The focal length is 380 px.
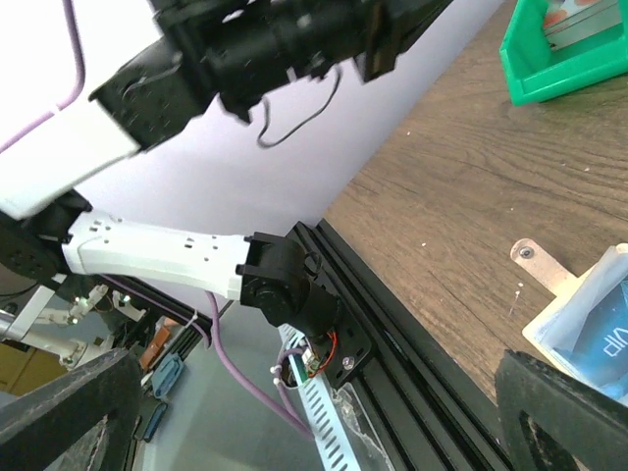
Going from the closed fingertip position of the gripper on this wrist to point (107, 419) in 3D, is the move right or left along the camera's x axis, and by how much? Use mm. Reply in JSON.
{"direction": "left", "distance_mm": 46}

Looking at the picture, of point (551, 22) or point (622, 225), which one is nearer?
point (622, 225)

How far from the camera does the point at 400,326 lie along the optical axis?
0.424 m

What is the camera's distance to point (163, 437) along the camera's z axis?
0.688 meters

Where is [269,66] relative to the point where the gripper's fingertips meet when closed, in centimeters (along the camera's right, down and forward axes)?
(-3.2, -15.4, 17.3)

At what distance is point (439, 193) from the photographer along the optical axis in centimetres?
50.0

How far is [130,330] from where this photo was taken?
4.053 feet

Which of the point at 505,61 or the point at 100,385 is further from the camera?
the point at 505,61

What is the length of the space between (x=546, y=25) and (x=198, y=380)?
2.515 ft

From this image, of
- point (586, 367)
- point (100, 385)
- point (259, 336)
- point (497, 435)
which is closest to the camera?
point (100, 385)

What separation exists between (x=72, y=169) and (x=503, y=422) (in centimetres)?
36.4

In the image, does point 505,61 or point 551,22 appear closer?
point 505,61

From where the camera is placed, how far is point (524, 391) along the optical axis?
8.2 centimetres

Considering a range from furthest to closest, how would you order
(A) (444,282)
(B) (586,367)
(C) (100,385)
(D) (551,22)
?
(D) (551,22) → (A) (444,282) → (B) (586,367) → (C) (100,385)

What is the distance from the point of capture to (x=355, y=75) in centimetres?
70.6

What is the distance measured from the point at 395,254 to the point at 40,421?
0.460 metres

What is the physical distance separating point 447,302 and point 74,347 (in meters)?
1.258

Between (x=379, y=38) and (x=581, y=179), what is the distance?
0.786 ft

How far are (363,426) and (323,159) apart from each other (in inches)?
19.78

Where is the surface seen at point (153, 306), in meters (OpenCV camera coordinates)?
(-0.311, 0.140, 0.748)

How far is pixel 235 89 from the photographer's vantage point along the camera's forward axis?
276 mm

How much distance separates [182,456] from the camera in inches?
23.72

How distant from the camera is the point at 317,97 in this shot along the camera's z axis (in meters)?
0.700

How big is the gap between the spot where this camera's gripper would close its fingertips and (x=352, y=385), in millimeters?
356

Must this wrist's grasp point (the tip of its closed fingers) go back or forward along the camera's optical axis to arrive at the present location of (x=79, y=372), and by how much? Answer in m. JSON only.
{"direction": "back", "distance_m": 0.018}

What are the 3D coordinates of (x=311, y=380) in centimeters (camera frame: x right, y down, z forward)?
(-0.1, 18.0, 47.5)

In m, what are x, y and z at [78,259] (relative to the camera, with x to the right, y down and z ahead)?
(-0.241, 0.025, 0.393)
